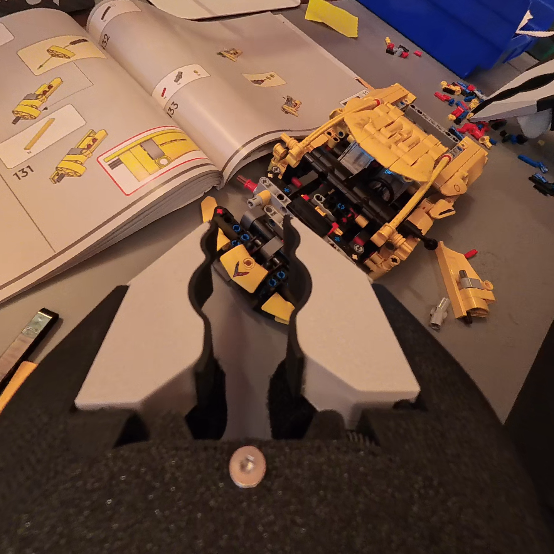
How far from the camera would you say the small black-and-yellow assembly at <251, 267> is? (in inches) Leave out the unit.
6.8
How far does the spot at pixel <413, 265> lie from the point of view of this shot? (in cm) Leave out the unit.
25.5
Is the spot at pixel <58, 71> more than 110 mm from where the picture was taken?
Yes
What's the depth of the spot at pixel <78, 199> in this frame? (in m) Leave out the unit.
0.171
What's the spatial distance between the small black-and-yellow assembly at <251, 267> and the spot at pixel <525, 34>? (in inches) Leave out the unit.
23.9
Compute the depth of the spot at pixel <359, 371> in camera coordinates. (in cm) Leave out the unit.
7.3
